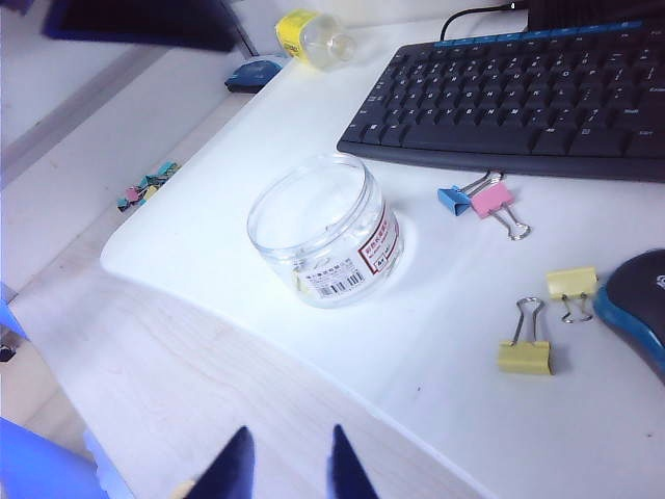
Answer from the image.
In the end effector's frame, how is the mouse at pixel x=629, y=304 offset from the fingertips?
In the end effector's own frame, reaching the mouse at pixel x=629, y=304 takes a move of 0.14 m to the right, 0.06 m down and 0.11 m forward.
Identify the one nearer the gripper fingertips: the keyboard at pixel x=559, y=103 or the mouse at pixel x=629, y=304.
Closest is the mouse.
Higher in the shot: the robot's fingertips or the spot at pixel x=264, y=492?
The robot's fingertips are higher in the shot.
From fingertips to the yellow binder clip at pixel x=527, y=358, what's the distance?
roughly 0.19 m
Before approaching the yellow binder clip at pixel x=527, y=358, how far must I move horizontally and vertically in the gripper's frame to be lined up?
Move the gripper 0.11 m to the right and 0.10 m down.
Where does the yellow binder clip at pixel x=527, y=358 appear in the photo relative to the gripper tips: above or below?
The yellow binder clip at pixel x=527, y=358 appears above the gripper tips in the photo.
